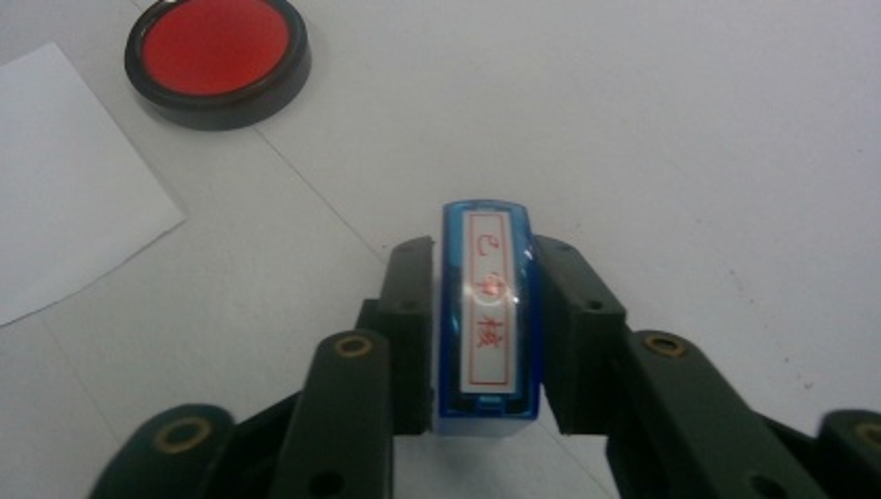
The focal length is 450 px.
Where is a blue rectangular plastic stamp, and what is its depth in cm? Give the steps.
Location: (491, 339)
Edges: (441, 317), (537, 317)
Span in pixels = 537 - 441 = 96 px
Physical span: about 1.9 cm
Depth = focal length * physical span / span in pixels = 450 * 1.9 / 96 = 8.9 cm
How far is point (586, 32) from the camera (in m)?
0.203
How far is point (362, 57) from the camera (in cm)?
19.1
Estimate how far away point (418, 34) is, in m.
0.199
